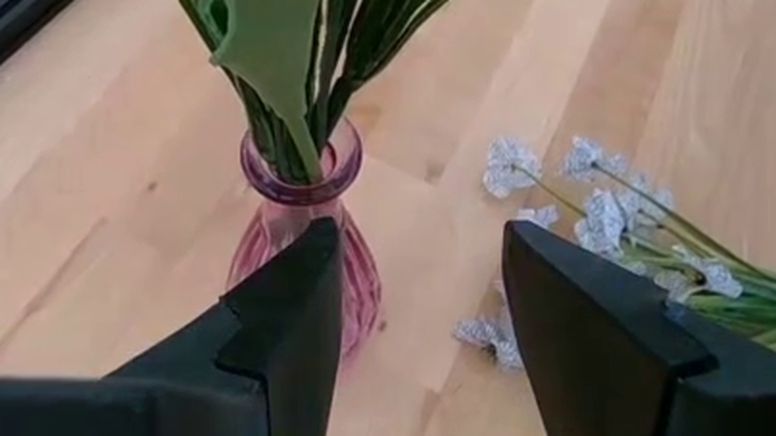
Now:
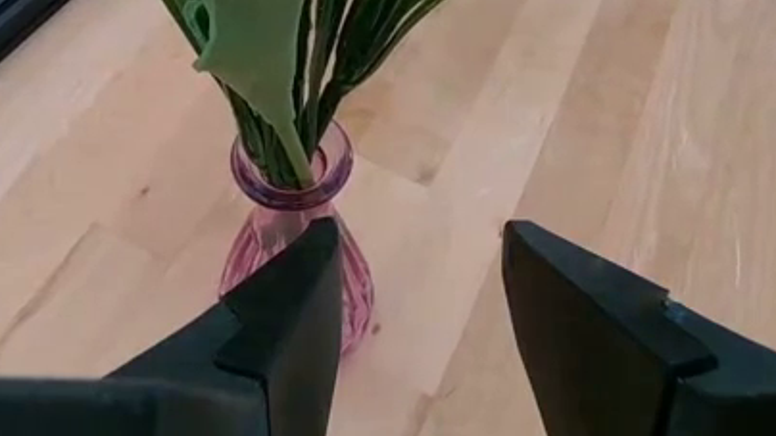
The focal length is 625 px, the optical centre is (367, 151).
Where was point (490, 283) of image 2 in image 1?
[494, 281]
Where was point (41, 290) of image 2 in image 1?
[49, 285]
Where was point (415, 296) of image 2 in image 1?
[422, 294]
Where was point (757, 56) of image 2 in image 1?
[766, 56]
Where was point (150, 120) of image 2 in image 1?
[158, 116]
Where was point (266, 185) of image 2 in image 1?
[275, 180]
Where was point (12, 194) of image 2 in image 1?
[20, 189]
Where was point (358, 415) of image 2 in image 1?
[364, 412]
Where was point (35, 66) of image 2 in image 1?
[43, 61]
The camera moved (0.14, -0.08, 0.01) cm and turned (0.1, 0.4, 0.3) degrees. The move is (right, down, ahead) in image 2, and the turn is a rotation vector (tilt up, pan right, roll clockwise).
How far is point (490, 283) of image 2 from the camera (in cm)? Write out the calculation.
In image 1: (494, 281)
Lens distortion: small
Corrected for the turn = (494, 281) rotated by (-0.1, -0.4, -0.3) degrees = (490, 281)
Parallax in y = 281 − 283 = -2 px, too small to triangulate
Depth ≈ 31.5 cm
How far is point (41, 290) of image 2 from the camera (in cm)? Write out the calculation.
In image 1: (49, 285)
Lens distortion: small
Corrected for the turn = (49, 285) rotated by (-0.1, -0.4, -0.3) degrees = (44, 288)
Parallax in x = 44 − 41 = 3 px, too small to triangulate
Depth ≈ 29.4 cm
